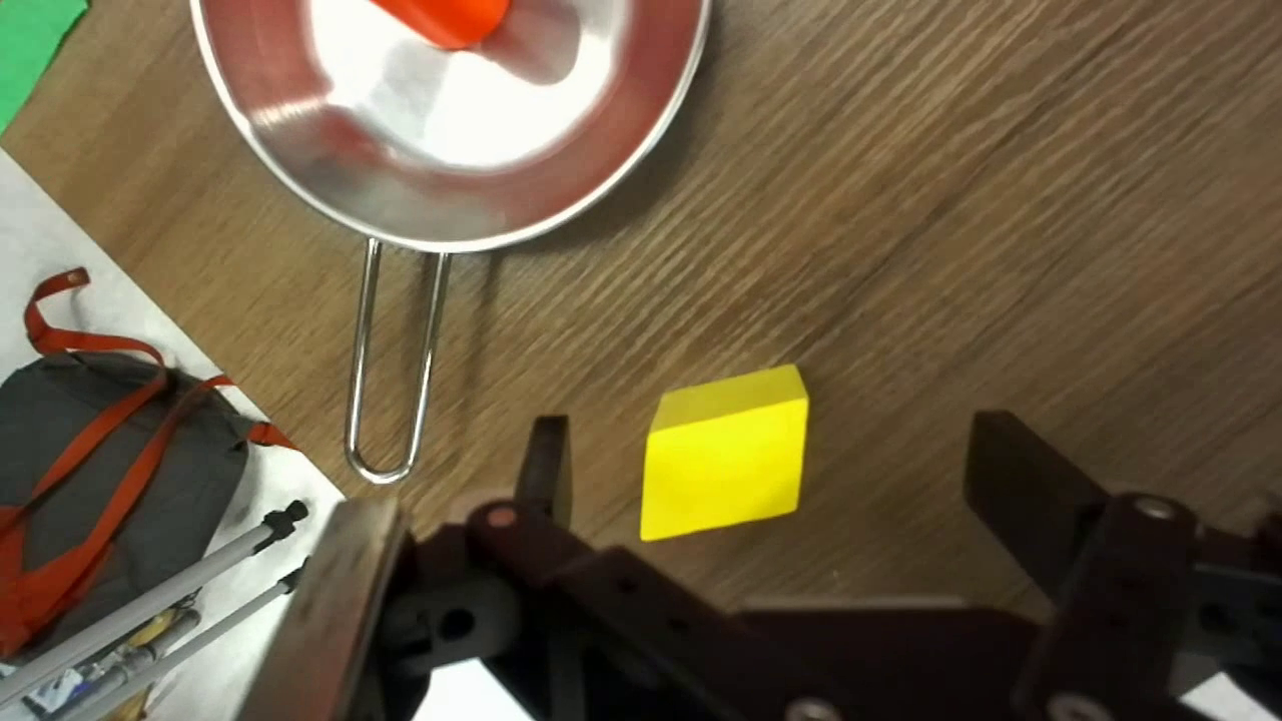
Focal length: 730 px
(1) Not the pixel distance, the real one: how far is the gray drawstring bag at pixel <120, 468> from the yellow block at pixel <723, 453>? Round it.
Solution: 1.04 m
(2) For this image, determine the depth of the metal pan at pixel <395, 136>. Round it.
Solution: 0.22 m
